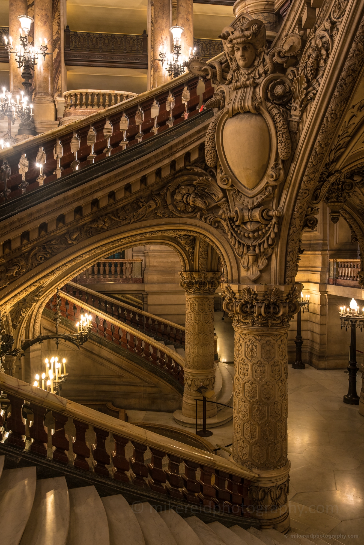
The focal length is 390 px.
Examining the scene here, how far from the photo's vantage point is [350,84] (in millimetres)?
3908

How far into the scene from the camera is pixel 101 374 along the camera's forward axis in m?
10.0

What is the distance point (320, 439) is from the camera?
297 inches

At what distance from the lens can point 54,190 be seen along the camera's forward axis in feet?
14.4

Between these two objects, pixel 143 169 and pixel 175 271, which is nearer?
pixel 143 169

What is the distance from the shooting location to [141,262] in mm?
12609

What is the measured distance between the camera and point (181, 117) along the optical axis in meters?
5.23

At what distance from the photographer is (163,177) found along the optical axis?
490 centimetres

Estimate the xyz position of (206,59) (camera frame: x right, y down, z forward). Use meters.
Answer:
(1.03, -8.89, 16.20)

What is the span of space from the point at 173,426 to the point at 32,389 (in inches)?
219

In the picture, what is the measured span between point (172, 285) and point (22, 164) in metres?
8.28

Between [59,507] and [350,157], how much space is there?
501 cm

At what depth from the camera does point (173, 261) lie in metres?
12.5

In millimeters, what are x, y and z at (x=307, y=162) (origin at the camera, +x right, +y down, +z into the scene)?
(1390, -1221, 4316)

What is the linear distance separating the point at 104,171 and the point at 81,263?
3236mm

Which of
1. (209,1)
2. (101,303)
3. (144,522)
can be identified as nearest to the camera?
(144,522)

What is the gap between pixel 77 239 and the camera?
15.5 feet

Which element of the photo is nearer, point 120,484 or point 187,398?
point 120,484

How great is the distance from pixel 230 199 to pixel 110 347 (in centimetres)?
627

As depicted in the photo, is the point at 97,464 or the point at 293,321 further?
the point at 293,321

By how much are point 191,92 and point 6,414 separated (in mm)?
4596

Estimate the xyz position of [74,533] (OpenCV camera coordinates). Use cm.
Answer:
(-85, 207, 309)

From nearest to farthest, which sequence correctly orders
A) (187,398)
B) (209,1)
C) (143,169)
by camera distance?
(143,169) < (187,398) < (209,1)
